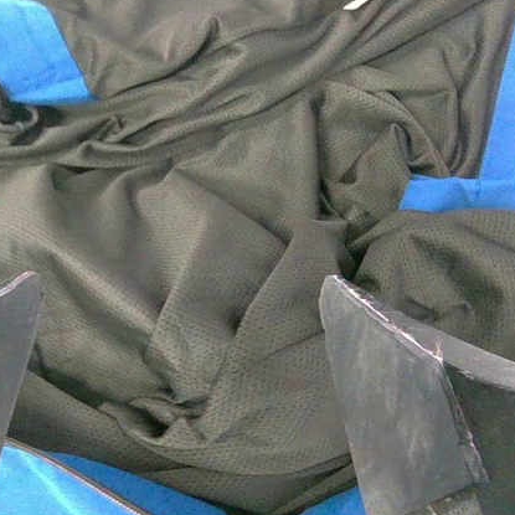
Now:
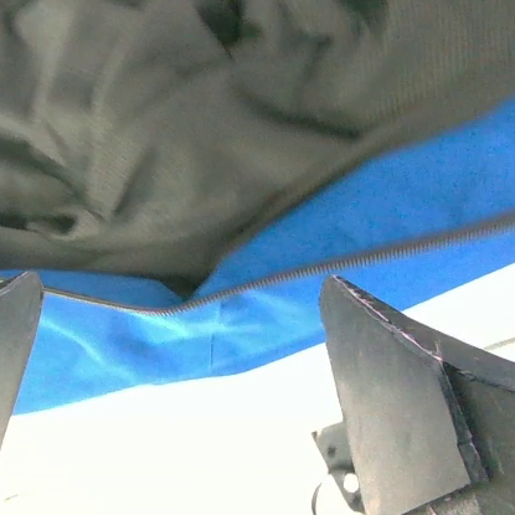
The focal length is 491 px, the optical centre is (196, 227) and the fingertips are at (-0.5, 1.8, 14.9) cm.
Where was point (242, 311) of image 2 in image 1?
out of view
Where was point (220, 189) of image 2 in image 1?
[319, 432]
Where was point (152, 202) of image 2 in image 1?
[253, 431]
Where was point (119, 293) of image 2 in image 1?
[171, 510]
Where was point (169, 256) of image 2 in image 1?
[245, 489]
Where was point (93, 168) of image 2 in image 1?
[217, 390]
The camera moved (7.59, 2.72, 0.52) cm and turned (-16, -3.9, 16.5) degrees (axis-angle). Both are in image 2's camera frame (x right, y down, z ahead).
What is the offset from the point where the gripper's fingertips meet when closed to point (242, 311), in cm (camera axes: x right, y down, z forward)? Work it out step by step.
Same point in image 1: out of view, so can't triangulate
Depth by eye ≈ 24.5 cm
Right of the camera = (x - centre x) × depth / focal length = (242 - 196) × 24.5 / 491 = 2.3 cm
Down from the camera = (y - centre y) × depth / focal length = (311 - 227) × 24.5 / 491 = 4.2 cm
From the fingertips = (right, down, depth) - fingertips = (2.3, 4.2, 24.5) - (-0.5, 1.8, 14.9) = (2.8, 2.4, 9.6) cm
Would closing now pinch that exact spot? no
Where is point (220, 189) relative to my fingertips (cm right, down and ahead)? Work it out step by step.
Same point in image 1: (319, 432)
Lens distortion: small
With the camera's turn undone = (319, 432) rotated by (16, 3.9, -16.5) degrees = (378, 244)
Disparity in x = 378 - 220 = 158 px
Pixels from centre = 378 - 196 = 182 px
Depth = (focal length × move right - pixels from centre × move ahead) / disparity = (491 × 7.59 - 182 × 0.52) / 158 = (3726.69 - 94.64) / 158 = 3632.05 / 158 = 23.0 cm
Right of the camera = (x - centre x) × depth / focal length = (220 - 196) × 23.0 / 491 = 1.1 cm
Down from the camera = (y - centre y) × depth / focal length = (189 - 227) × 23.0 / 491 = -1.8 cm
From the fingertips = (right, down, depth) - fingertips = (1.1, -1.8, 23.0) - (-0.5, 1.8, 14.9) = (1.6, -3.6, 8.1) cm
Would closing now pinch that exact spot? no
